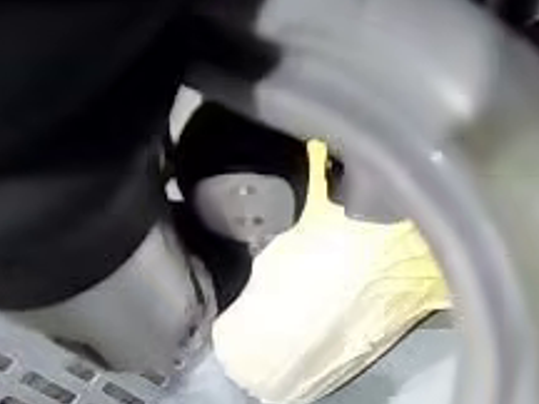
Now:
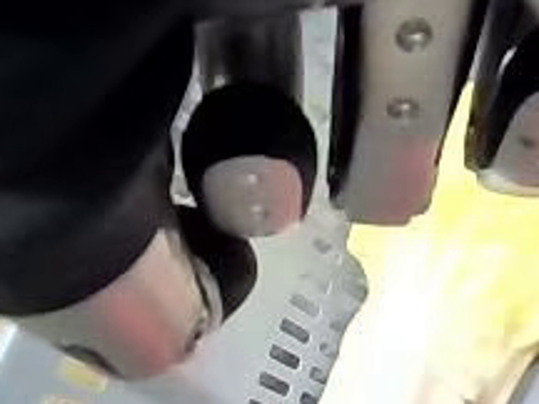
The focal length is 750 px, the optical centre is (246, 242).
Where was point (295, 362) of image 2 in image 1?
hidden
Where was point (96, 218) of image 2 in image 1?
on the gripper
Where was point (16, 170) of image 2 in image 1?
on the gripper
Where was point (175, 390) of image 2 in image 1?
out of view
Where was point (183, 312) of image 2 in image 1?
on the gripper
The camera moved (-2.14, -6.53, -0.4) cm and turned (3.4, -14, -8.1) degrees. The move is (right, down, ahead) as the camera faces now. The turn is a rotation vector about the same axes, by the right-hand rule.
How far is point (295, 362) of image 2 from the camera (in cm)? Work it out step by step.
Same point in image 1: hidden, so can't triangulate
Depth by eye ≈ 35.0 cm
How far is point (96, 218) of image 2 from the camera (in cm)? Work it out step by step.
Same point in image 1: it moves with the camera, so can't triangulate
Depth by eye ≈ 7.2 cm
